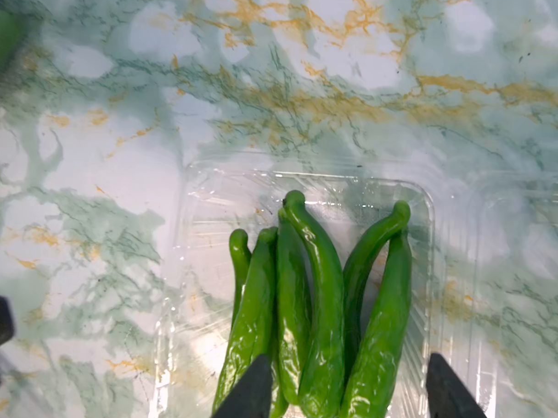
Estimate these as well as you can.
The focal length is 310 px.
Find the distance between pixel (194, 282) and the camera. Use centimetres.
around 22.4 centimetres
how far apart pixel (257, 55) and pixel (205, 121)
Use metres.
around 0.056 metres
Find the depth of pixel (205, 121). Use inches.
around 8.9 inches
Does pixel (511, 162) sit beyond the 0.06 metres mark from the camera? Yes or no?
yes
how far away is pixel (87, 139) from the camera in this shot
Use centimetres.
around 25.8 centimetres
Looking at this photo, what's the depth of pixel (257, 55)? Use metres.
around 0.217 metres
